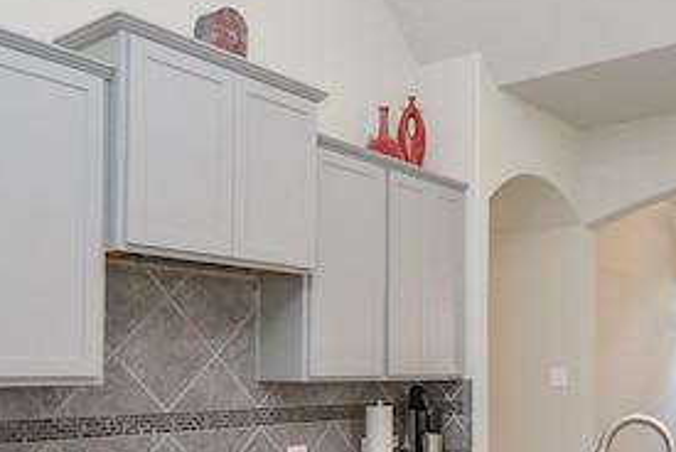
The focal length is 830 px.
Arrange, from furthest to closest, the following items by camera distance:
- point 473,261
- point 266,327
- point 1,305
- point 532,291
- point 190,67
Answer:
point 532,291
point 473,261
point 266,327
point 190,67
point 1,305

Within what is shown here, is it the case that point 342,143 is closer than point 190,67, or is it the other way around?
point 190,67

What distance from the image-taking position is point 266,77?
131 inches

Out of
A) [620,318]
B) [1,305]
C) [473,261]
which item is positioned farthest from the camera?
[620,318]

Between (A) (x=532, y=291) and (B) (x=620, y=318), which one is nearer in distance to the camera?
(A) (x=532, y=291)

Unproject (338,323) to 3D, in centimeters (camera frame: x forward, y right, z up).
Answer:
(362, 1, -42)

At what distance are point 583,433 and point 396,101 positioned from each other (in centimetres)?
224

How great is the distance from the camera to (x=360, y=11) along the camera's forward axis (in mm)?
4477

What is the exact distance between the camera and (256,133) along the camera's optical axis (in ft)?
10.8

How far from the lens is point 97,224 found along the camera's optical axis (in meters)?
2.80

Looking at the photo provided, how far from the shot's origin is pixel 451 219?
427 centimetres

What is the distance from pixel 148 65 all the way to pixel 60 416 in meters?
1.23

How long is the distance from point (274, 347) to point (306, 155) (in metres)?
0.83

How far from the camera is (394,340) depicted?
3852mm

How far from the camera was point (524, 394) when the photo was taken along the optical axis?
5.14 metres

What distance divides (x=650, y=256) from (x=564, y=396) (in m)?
2.86

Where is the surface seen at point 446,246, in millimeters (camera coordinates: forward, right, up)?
(4216, 553, -108)

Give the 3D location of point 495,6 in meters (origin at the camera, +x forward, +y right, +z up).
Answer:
(4.26, 0.80, 1.09)

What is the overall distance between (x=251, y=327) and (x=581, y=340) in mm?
2241

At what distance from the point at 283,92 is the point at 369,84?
113 cm

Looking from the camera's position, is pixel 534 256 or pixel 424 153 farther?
pixel 534 256

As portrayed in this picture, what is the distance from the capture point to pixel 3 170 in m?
2.61

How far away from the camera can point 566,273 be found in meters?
5.11
